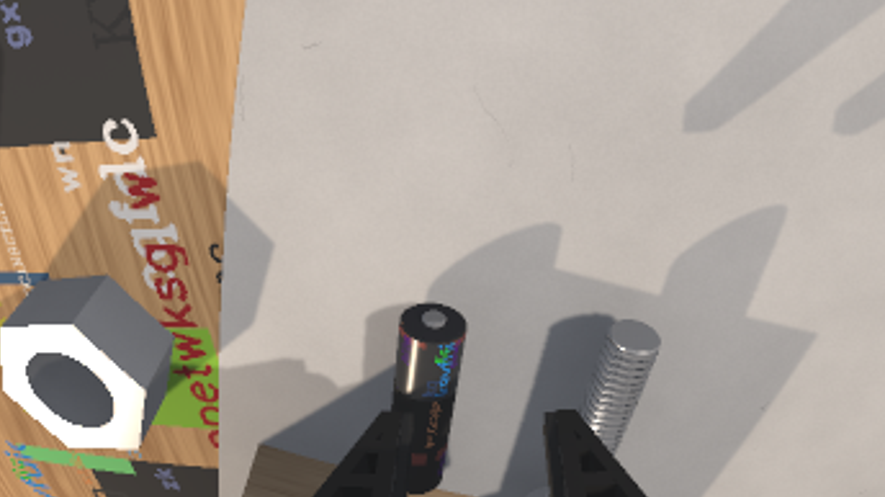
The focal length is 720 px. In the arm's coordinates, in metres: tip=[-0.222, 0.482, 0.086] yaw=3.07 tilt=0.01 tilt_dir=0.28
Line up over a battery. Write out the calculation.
Battery: at (428, 384)
Where the gripper would land: (479, 319)
Gap right in the picture ≈ -0.011 m
Gap up in the picture ≈ -0.007 m
Picture right, in the arm's axes = (cos(yaw), sin(yaw)) = (cos(3.07), sin(3.07)) = (-0.997, 0.072)
Picture up, in the arm's axes = (-sin(yaw), cos(yaw)) = (-0.072, -0.997)
Move = gap right × picture right + gap up × picture up = -0.011 × (-0.997, 0.072) + (-0.007) × (-0.072, -0.997) = (0.011, 0.006) m
Goal = tip + move = (-0.222, 0.482) + (0.011, 0.006) = (-0.211, 0.488) m
Length of the move = √(0.011² + 0.006²) = 0.013 m
Lined up before the move (within 0.02 m)? 0.013 < 0.02, so yes
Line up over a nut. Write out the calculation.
Nut: at (101, 341)
Where the gripper would land: (479, 319)
Gap right in the picture ≈ -0.084 m
Gap up in the picture ≈ 0.004 m
Picture right, in the arm's axes = (cos(yaw), sin(yaw)) = (cos(3.07), sin(3.07)) = (-0.997, 0.072)
Picture up, in the arm's axes = (-sin(yaw), cos(yaw)) = (-0.072, -0.997)
Move = gap right × picture right + gap up × picture up = -0.084 × (-0.997, 0.072) + 0.004 × (-0.072, -0.997) = (0.083, -0.010) m
Goal = tip + move = (-0.222, 0.482) + (0.083, -0.010) = (-0.139, 0.472) m
Length of the move = √(0.083² + (-0.010)²) = 0.084 m
Lined up before the move (within 0.02 m)? 0.084 ≥ 0.02, so no
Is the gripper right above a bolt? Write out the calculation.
Bolt: at (608, 418)
Where the gripper would land: (479, 319)
Gap right in the picture ≈ 0.028 m
Gap up in the picture ≈ -0.015 m
Picture right, in the arm's axes = (cos(yaw), sin(yaw)) = (cos(3.07), sin(3.07)) = (-0.997, 0.072)
Picture up, in the arm's axes = (-sin(yaw), cos(yaw)) = (-0.072, -0.997)
Move = gap right × picture right + gap up × picture up = 0.028 × (-0.997, 0.072) + (-0.015) × (-0.072, -0.997) = (-0.027, 0.017) m
Goal = tip + move = (-0.222, 0.482) + (-0.027, 0.017) = (-0.249, 0.499) m
Length of the move = √((-0.027)² + 0.017²) = 0.032 m
Lined up (within 0.02 m)? 0.032 ≥ 0.02, so no
